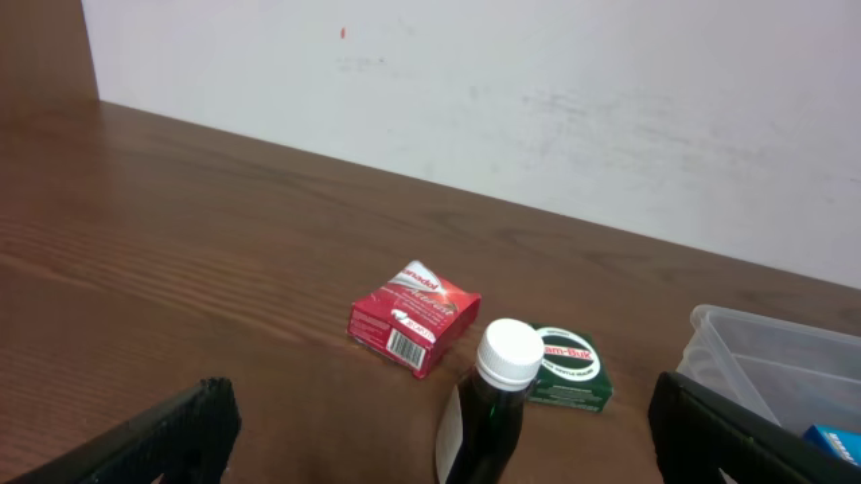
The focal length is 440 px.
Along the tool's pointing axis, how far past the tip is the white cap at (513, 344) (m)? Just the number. 0.092
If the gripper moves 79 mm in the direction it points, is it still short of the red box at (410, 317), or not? Yes
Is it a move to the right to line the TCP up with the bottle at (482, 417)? Yes
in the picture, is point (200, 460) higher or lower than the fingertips Lower
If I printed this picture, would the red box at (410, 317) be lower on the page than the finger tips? No
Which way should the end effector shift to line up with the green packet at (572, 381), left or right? right
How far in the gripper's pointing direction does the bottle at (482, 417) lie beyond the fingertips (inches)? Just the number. 3.3
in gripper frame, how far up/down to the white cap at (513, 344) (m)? down by 0.060
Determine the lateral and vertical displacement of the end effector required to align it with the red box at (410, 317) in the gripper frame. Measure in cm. left by 1.7 and down by 11.7
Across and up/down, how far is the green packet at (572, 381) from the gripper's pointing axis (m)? right by 0.100 and down by 0.156
